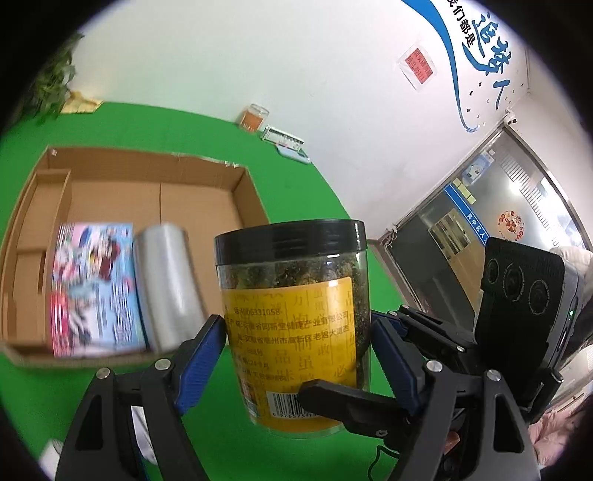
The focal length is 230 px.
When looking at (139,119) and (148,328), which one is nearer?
(148,328)

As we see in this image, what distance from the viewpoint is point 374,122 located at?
1035 mm

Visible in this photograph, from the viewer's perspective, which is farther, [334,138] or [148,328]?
[334,138]

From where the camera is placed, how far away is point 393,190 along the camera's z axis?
68.63 inches

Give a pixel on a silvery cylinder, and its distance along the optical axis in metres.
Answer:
(166, 285), 0.221 metres

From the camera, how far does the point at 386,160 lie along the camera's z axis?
4.468 feet

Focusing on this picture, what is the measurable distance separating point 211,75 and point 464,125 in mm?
1803

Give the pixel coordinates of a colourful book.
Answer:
(92, 285)

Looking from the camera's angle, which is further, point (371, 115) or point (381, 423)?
point (371, 115)

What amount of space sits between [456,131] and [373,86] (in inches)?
39.64

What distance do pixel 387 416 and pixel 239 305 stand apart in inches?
3.07

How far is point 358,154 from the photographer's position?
4.028 feet

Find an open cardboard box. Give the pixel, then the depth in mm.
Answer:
[148,158], 329 mm

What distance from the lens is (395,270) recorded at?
241.5 centimetres

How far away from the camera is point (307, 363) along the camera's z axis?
3.42 inches

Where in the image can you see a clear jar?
[292, 333]

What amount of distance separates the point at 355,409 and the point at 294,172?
793 mm

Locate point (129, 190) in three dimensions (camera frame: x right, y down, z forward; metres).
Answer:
(-0.319, -0.123, 0.333)

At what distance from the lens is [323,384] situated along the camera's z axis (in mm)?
80

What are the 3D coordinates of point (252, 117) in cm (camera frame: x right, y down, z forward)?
(-16.9, -51.7, 72.7)

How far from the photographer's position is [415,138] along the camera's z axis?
124.7cm
